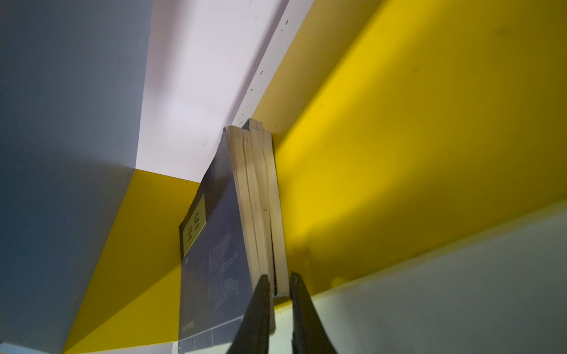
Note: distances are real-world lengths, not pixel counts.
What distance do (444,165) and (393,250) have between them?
33 mm

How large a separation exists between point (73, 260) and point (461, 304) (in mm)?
239

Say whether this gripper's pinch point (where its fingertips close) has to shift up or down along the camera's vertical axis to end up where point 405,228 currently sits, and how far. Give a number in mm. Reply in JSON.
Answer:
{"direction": "up", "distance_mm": 31}

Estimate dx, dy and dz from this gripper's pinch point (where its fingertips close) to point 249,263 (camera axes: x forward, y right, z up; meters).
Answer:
(0.019, -0.017, 0.002)

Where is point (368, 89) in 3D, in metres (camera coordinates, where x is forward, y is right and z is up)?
(0.098, 0.045, 0.038)

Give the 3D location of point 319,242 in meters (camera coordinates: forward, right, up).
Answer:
(0.108, 0.023, -0.036)

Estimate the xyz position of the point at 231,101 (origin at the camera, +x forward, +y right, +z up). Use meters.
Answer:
(0.408, -0.094, 0.136)

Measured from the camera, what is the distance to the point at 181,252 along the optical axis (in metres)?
0.26

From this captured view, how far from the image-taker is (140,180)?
0.951ft

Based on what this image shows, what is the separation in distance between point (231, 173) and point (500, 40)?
0.454 feet

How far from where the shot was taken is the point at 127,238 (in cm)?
24.5

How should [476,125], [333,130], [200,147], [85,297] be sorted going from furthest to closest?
[200,147] > [85,297] > [333,130] > [476,125]

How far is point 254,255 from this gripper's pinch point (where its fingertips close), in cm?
2.7

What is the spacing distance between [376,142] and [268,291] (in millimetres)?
76

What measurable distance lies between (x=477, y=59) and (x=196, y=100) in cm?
41.6

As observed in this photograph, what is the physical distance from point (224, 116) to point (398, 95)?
0.40 m

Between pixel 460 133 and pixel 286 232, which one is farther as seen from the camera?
pixel 286 232

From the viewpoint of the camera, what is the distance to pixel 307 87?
152mm

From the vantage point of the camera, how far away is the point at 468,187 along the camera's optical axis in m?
0.06

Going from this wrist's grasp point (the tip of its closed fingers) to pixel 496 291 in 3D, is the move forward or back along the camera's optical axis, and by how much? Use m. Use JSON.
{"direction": "back", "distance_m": 0.038}

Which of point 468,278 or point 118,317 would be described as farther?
point 118,317

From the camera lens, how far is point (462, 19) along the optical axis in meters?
0.07

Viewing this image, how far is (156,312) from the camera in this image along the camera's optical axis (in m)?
0.22

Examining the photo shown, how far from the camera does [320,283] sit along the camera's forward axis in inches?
4.02

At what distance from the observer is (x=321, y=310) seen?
10.8 centimetres

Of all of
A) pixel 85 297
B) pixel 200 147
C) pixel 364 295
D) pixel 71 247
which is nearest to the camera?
pixel 364 295
